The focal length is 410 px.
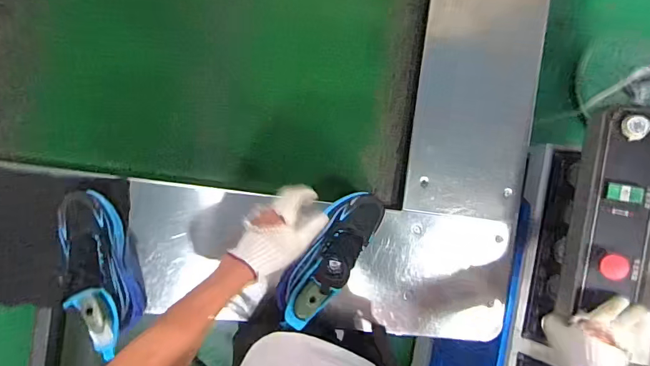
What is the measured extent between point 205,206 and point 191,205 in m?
0.026

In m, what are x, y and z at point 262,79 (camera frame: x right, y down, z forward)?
(-0.117, -0.193, 0.770)

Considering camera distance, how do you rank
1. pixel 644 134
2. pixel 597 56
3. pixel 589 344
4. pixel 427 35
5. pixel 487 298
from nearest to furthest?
pixel 589 344 → pixel 644 134 → pixel 427 35 → pixel 487 298 → pixel 597 56

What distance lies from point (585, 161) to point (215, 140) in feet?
2.184

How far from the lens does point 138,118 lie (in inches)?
29.76

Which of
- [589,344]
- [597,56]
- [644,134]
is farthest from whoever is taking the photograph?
[597,56]

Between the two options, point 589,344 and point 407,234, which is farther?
point 407,234

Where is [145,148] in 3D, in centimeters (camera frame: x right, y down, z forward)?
(-32.7, -6.3, 75.4)

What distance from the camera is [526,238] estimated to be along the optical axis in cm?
93.2

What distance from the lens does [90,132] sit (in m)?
0.735

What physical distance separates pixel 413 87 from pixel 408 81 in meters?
0.015

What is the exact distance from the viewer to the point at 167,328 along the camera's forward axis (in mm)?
468

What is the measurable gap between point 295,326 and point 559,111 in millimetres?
1508

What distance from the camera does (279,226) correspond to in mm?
592

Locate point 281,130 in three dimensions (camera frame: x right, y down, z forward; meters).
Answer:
(-0.082, -0.099, 0.775)

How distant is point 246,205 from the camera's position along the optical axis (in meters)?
0.789

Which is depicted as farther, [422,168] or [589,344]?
[422,168]

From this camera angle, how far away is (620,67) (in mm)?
1473

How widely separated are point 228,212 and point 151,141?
0.191m

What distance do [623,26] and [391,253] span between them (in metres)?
1.419

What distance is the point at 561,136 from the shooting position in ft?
5.488

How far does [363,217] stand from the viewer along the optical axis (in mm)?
722

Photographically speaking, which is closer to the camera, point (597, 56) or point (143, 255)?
point (143, 255)
